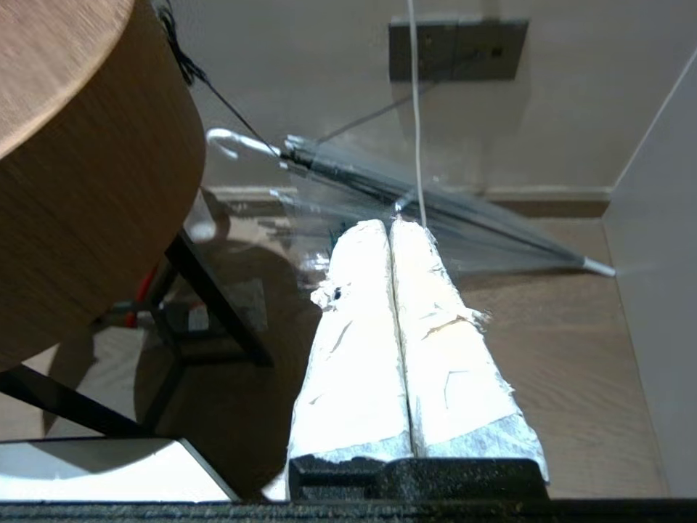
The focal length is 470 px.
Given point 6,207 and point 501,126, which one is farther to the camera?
point 501,126

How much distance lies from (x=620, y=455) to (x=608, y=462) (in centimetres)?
2.3

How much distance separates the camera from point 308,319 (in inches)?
33.17

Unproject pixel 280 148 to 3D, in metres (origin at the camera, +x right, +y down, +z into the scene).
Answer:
(-0.119, -0.192, 0.804)

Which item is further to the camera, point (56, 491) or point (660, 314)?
point (660, 314)

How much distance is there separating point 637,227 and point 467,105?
34.8 cm

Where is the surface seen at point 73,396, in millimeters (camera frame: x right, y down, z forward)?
(-318, 155, 534)

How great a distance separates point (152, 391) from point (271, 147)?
454mm

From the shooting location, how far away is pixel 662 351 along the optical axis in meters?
0.70

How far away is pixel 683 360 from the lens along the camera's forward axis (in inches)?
25.49

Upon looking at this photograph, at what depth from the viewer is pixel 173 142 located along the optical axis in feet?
1.26

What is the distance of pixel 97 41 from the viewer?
313 mm

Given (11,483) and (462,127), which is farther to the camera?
(462,127)

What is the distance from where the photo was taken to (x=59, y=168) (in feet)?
0.94

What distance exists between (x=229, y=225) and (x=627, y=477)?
0.81 metres

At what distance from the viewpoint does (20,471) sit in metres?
0.49

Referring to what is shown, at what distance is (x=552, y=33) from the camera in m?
0.60
